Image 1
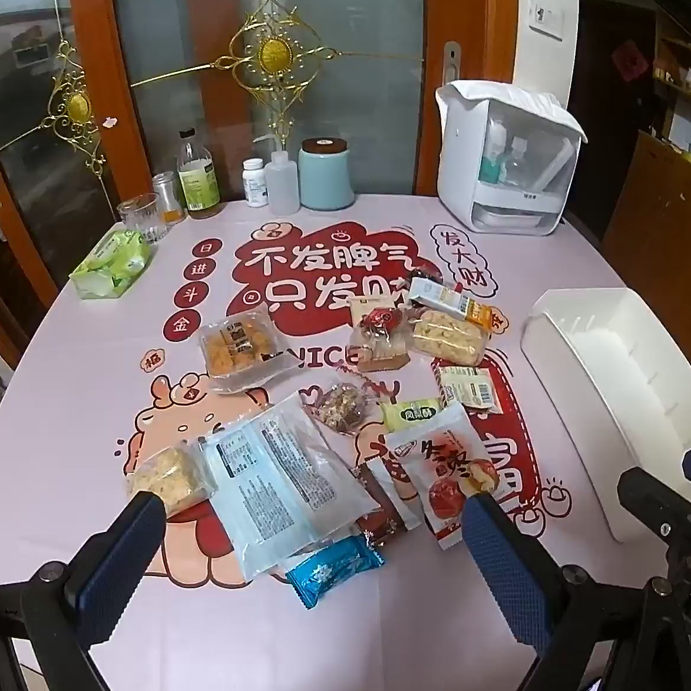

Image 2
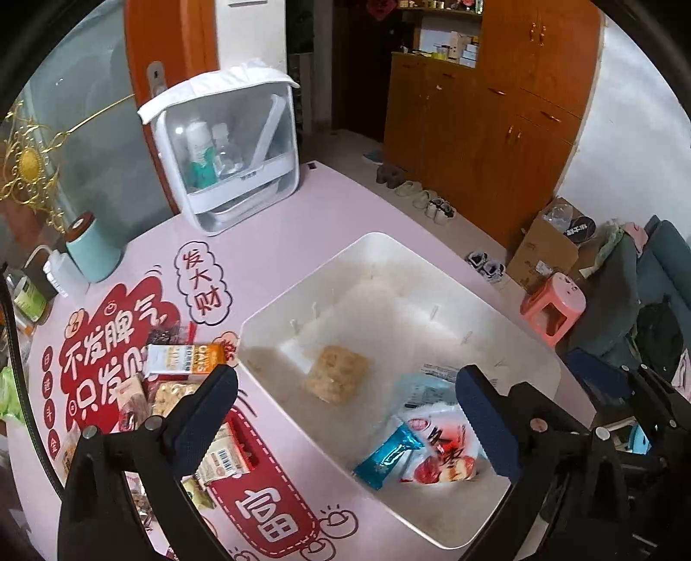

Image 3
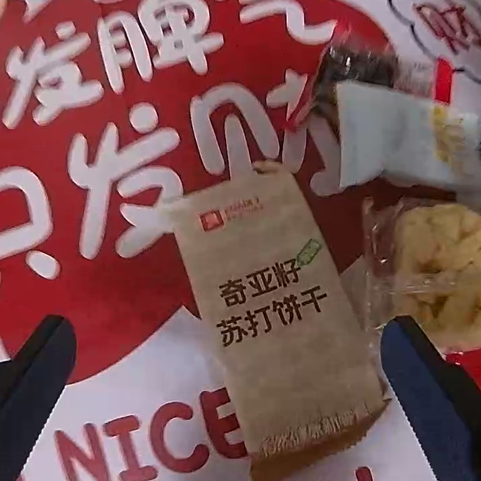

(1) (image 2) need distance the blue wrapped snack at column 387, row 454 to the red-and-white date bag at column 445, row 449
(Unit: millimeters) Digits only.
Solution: 60
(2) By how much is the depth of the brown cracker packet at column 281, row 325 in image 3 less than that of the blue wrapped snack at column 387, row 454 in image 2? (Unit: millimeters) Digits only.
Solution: 81
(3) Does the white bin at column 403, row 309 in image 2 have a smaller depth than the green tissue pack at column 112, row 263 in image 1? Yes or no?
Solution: yes
